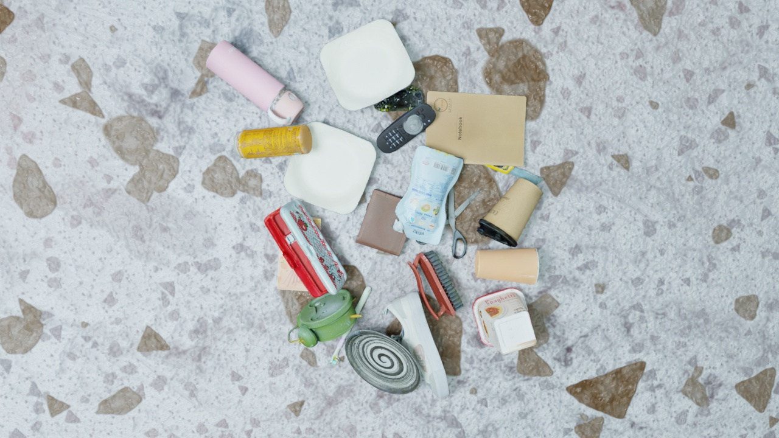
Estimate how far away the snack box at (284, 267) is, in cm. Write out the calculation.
Opposite edges: (314, 217), (299, 291)
True span ≈ 15.8 cm
Span in pixels = √((314 - 299)² + (291 - 217)²) = 76 px
Focal length ≈ 560 px
Distance from the camera = focal length × true span / span in pixels = 560 × 15.8 / 76 = 116.4 cm
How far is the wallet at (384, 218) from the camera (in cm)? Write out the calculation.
Opposite edges: (396, 195), (378, 250)
True span ≈ 12.0 cm
Span in pixels = √((396 - 378)² + (250 - 195)²) = 58 px
Distance from the camera = focal length × true span / span in pixels = 560 × 12.0 / 58 = 115.9 cm
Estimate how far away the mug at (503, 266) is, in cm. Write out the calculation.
Opposite edges: (474, 266), (539, 266)
True span ≈ 13.7 cm
Span in pixels = 539 - 474 = 65 px
Distance from the camera = focal length × true span / span in pixels = 560 × 13.7 / 65 = 118.0 cm
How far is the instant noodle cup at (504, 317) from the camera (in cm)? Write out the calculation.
Opposite edges: (494, 292), (512, 352)
True span ≈ 13.1 cm
Span in pixels = √((512 - 494)² + (352 - 292)²) = 63 px
Distance from the camera = focal length × true span / span in pixels = 560 × 13.1 / 63 = 116.4 cm
